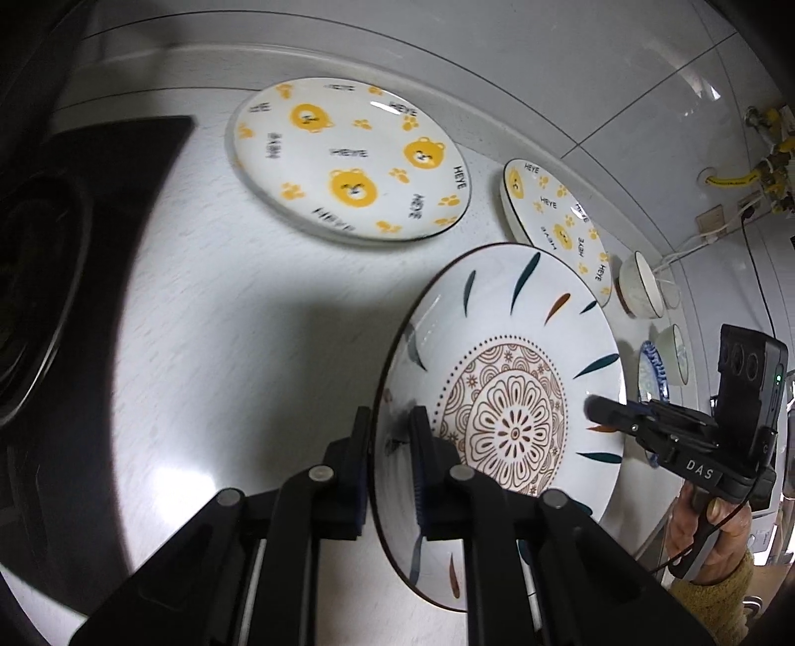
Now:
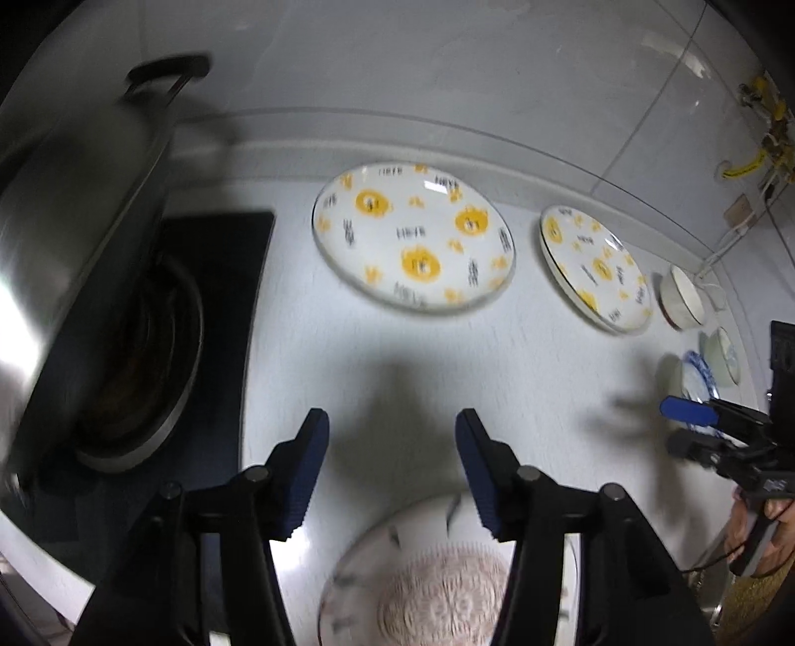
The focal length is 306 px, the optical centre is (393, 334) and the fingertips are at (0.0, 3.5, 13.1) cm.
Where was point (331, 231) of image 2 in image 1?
[251, 139]
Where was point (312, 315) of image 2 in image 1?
[208, 237]
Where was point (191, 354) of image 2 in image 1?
[67, 284]
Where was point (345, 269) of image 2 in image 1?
[259, 181]
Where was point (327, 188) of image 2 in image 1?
[260, 94]
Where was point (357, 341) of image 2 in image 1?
[259, 267]
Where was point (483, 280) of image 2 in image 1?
[428, 216]
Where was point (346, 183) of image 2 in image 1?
[284, 92]
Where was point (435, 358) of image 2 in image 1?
[354, 298]
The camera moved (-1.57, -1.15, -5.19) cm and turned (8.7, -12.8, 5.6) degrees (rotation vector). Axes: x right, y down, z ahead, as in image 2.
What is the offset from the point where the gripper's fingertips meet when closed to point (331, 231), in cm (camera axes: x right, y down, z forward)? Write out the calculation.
Same point in image 1: (251, 139)
Lens distortion: too large to triangulate
Depth by eye ~ 26.7 cm
Right of the camera ~ -5.8 cm
Down from the camera ~ -9.6 cm
From the fingertips = (right, down, depth) - fingertips = (-5.8, -9.6, 26.7) - (0.0, 3.5, 13.1) = (-5.8, -13.1, 13.6) cm
If I closed now, would that point be between the fingertips? no
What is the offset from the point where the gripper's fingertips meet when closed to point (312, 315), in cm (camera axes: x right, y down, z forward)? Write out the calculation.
Same point in image 1: (208, 237)
Lens distortion: too large to triangulate
Depth by eye ~ 24.2 cm
Right of the camera ~ -6.6 cm
Down from the camera ~ -1.5 cm
From the fingertips = (right, down, depth) - fingertips = (-6.6, -1.5, 24.2) - (0.0, 3.5, 13.1) = (-6.6, -5.0, 11.1) cm
If I closed now, would that point be between the fingertips? no
